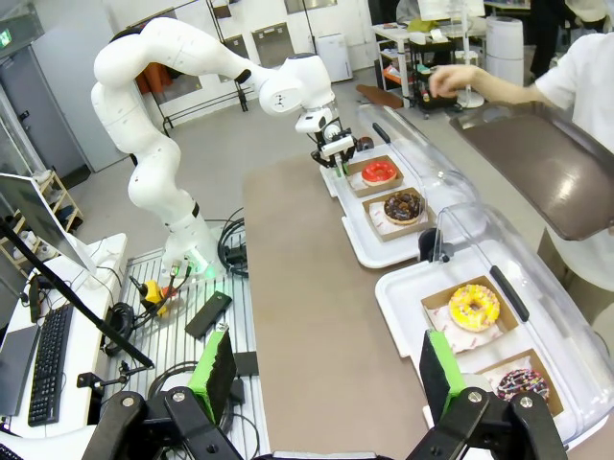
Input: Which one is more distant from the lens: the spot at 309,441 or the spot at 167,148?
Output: The spot at 167,148.
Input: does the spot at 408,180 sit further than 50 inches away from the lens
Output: No.
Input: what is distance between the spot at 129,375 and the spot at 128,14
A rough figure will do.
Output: 159 inches.
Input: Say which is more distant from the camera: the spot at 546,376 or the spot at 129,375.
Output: The spot at 129,375.
